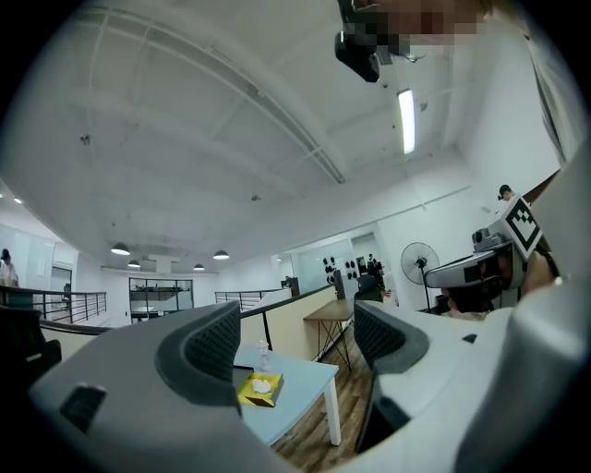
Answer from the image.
[INFO] farther of the spot at pixel 321,186 and the spot at pixel 220,229: the spot at pixel 220,229
[INFO] estimated depth of the spot at pixel 416,174: 2.40 meters
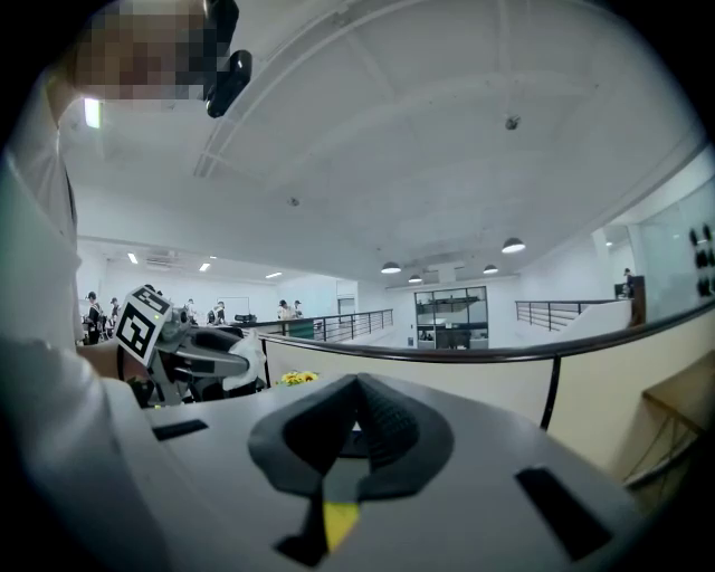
[INFO] farther of the spot at pixel 466,237 and the spot at pixel 416,161: the spot at pixel 466,237
[INFO] estimated depth of the spot at pixel 488,385: 0.53 meters
